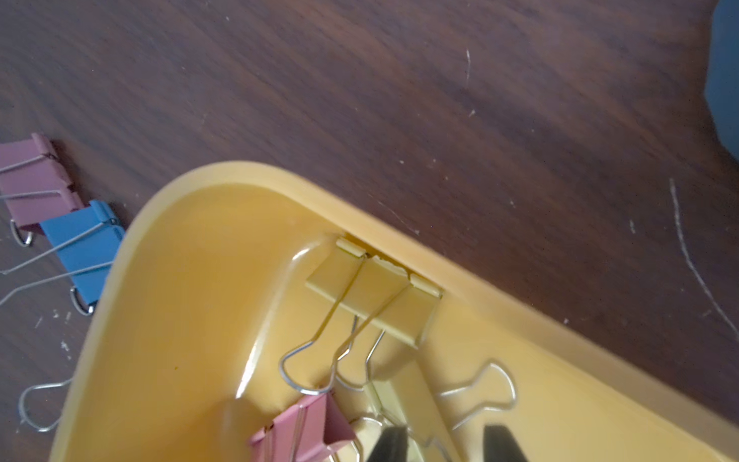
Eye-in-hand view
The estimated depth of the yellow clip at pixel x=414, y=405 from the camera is 13 centimeters.
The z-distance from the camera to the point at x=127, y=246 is 12 centimeters.
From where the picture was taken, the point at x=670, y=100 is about 11 centimeters away.
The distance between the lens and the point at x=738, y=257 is 10 centimeters.
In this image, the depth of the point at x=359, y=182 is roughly 16 centimeters.
